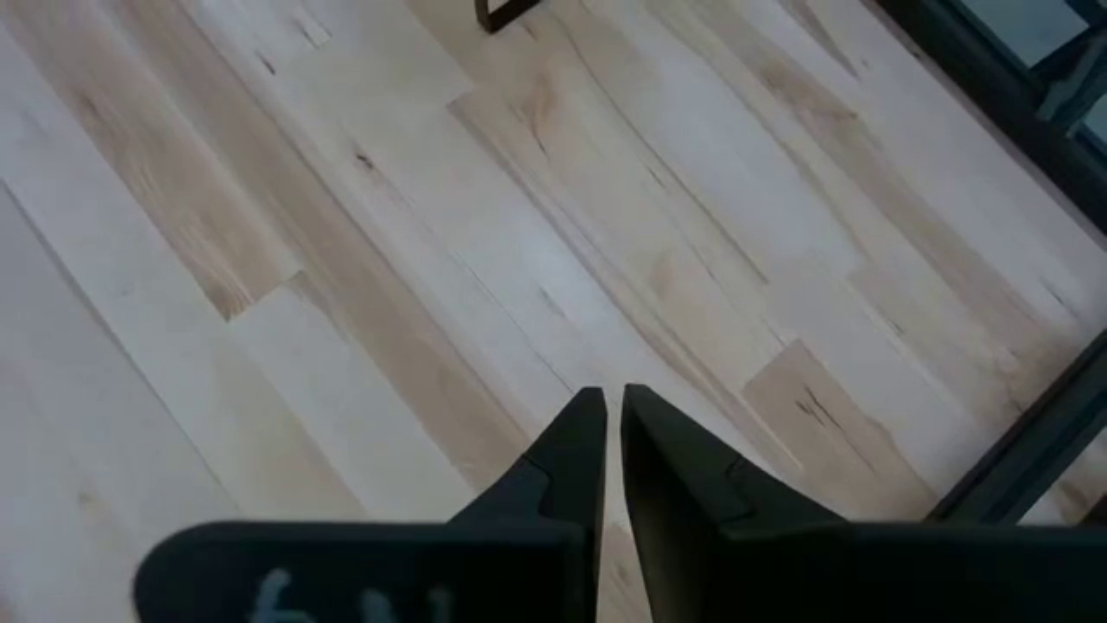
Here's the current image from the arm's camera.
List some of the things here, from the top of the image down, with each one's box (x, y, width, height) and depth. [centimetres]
black metal frame: [875, 0, 232, 232], 30.8 cm
black metal bracket: [929, 332, 178, 192], 27.0 cm

